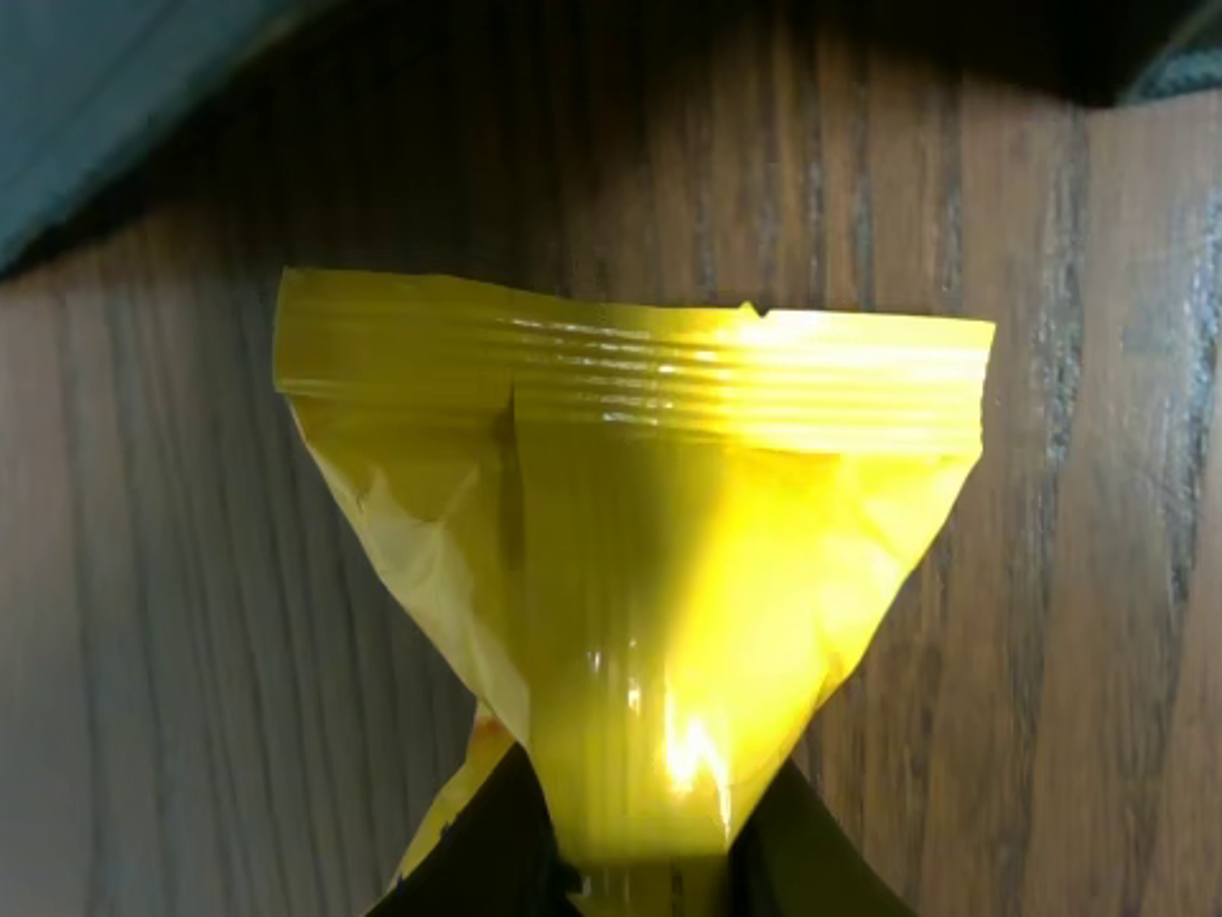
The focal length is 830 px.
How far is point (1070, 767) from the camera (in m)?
0.094
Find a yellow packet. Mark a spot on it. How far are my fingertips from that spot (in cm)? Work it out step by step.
Where the fingertips would meet: at (633, 752), depth ~ 9.5 cm
Yellow packet: at (645, 485), depth ~ 7.5 cm
Ahead = object depth - fingertip depth = 7.5 - 9.5 = -2.0 cm
Right of the fingertips ~ 0.1 cm
Down from the fingertips ~ -3.1 cm
Total distance = sqrt(ahead**2 + right**2 + down**2) = sqrt((-2.0)**2 + 0.1**2 + (-3.1)**2) = 3.7 cm
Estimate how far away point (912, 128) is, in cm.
8.8
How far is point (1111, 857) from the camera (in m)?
0.094
